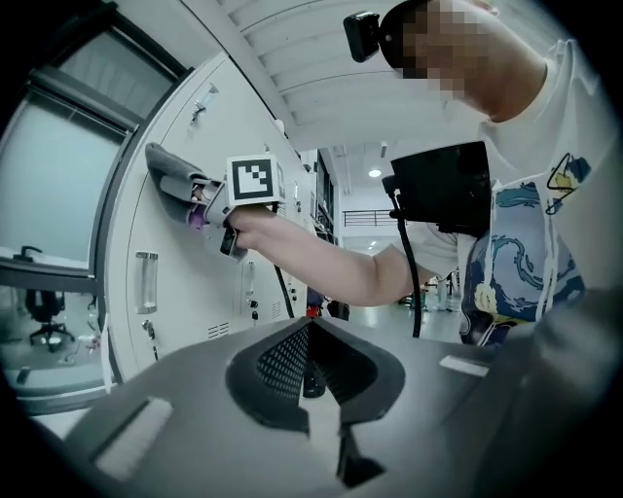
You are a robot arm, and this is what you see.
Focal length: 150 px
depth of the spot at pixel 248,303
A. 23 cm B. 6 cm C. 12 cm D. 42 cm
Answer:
D.
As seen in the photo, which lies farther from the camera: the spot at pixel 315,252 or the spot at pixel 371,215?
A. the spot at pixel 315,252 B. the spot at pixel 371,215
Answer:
B.
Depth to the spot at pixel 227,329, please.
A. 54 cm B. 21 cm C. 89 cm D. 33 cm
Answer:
D.
